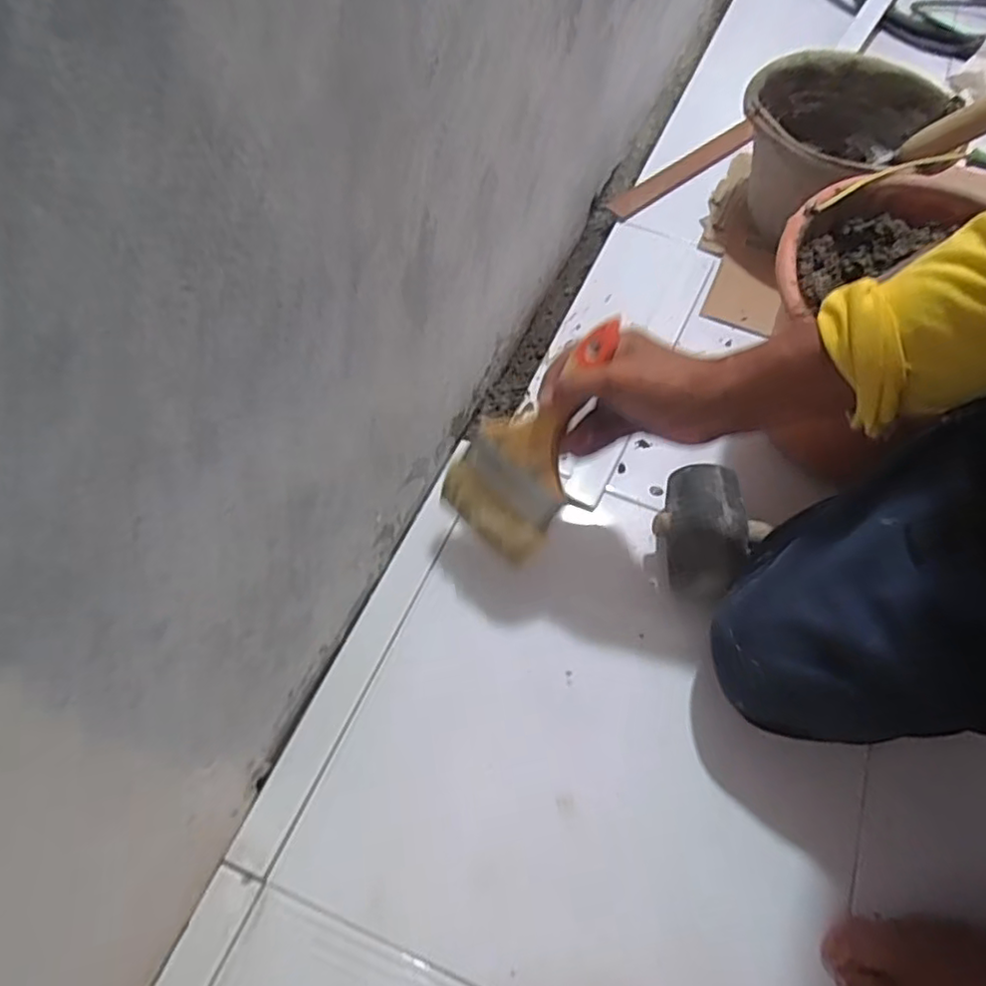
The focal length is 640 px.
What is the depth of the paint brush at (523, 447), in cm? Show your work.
Edge pixels: (619, 321), (477, 536)
Physical size across the view ≈ 20.9 cm
Size in pixels = √((619 − 477)² + (536 − 321)²) = 258 px
Depth = focal length × physical size ÷ size in pixels = 640 × 20.9 ÷ 258 = 51.8 cm
